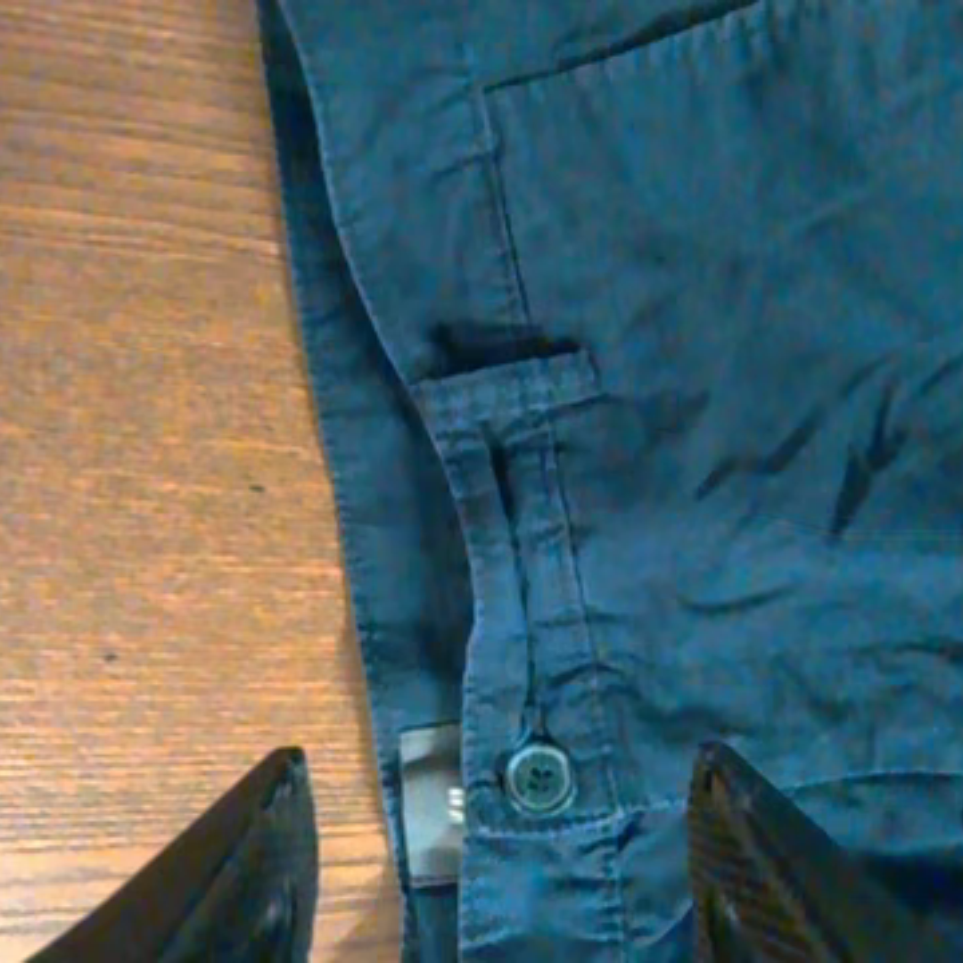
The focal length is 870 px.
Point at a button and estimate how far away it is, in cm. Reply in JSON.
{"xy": [539, 766], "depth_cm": 21.5}
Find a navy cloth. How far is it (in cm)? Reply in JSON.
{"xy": [830, 298], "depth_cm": 23.5}
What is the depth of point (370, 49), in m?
0.21
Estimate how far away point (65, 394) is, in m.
0.20
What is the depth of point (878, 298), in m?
0.24
